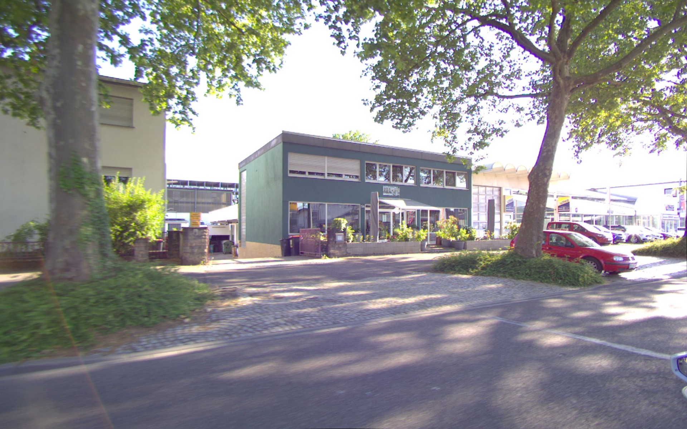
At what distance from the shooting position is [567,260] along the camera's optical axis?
1030 centimetres

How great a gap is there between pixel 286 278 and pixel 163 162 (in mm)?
11554

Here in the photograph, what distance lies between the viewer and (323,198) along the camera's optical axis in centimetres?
2153

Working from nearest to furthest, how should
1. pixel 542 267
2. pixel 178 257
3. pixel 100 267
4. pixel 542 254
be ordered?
pixel 100 267 → pixel 542 267 → pixel 542 254 → pixel 178 257

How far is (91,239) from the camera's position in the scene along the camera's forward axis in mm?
5865

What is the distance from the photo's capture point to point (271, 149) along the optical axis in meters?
21.6

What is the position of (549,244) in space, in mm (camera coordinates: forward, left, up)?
(12922, -7471, -970)

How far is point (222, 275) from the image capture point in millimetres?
9921

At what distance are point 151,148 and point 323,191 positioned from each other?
9.38 meters

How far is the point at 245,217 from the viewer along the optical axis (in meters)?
27.1

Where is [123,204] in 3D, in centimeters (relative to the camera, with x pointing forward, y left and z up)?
(1251, 789, 43)

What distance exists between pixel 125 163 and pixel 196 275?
10.0 m

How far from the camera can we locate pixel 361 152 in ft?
75.4

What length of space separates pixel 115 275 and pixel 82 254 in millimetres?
741

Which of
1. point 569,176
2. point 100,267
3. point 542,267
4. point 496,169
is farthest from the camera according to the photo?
point 569,176

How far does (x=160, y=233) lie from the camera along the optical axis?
17.3 metres

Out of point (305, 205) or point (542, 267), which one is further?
point (305, 205)

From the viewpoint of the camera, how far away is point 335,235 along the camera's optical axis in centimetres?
1624

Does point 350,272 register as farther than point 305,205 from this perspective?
No

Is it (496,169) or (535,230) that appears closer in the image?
(535,230)

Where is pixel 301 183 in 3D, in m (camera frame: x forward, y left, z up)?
(20.84, 2.65, 1.93)

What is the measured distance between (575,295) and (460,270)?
3656mm

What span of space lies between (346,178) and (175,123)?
1151 cm
